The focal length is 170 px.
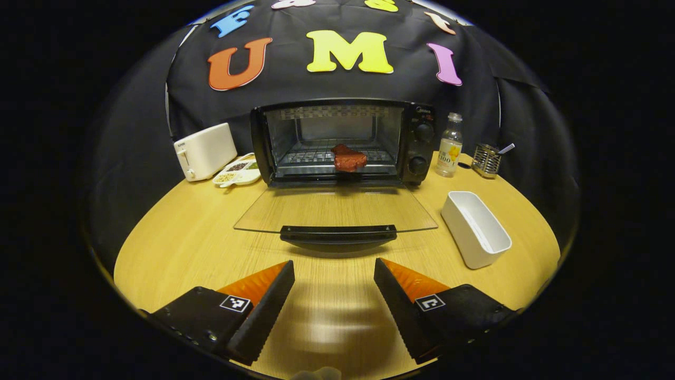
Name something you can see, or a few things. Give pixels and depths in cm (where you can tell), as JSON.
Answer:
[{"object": "white toaster", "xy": [204, 151], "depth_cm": 36.5}, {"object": "wire holder", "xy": [485, 160]}, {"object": "black electric oven", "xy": [342, 142]}, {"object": "white rectangular container", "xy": [475, 228]}, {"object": "bottle", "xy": [450, 145], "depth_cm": 31.4}]

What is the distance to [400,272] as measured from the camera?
112 millimetres

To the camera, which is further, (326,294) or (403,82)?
(403,82)

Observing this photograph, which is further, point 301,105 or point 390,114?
point 390,114

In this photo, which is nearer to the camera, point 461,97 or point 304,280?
point 304,280

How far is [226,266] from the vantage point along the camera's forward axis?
0.17 meters

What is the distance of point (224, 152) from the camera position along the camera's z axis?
0.47 m

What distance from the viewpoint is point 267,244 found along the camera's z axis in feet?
0.71

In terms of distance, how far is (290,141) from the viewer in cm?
41.0

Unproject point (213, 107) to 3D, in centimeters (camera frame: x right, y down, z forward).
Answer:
(-50.0, -39.9, 46.3)

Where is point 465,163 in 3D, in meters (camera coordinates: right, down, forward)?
(0.431, -0.115, 0.434)

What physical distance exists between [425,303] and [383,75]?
27.67 inches

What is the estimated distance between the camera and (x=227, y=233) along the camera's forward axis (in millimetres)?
230

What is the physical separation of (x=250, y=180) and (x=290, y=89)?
1.319 feet

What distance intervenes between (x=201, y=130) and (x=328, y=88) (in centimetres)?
56.5

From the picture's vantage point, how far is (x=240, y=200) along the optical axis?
314 mm

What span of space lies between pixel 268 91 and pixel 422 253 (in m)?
0.69

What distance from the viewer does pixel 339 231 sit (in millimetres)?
182
